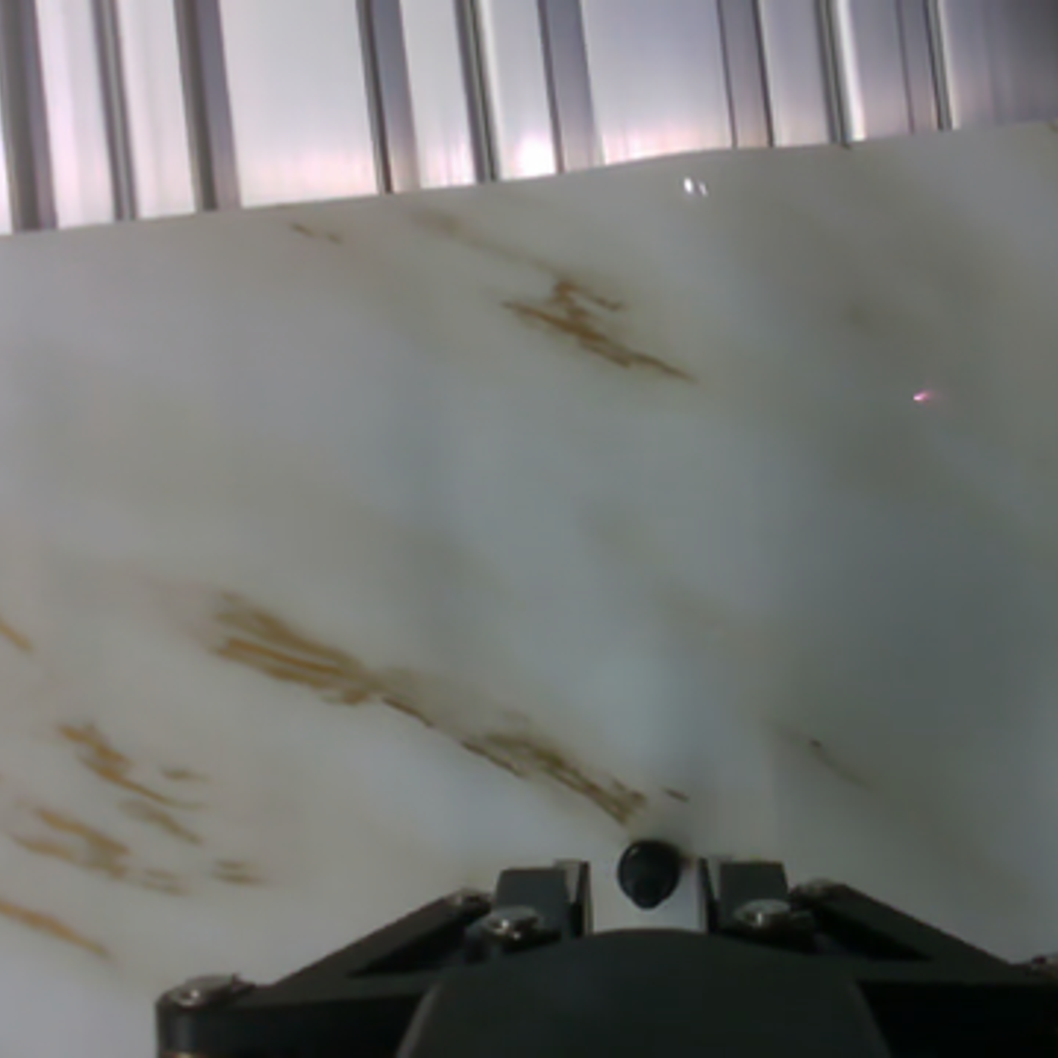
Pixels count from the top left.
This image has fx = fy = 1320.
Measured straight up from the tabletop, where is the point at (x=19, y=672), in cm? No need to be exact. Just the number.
0
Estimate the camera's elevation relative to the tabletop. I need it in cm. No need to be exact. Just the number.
29
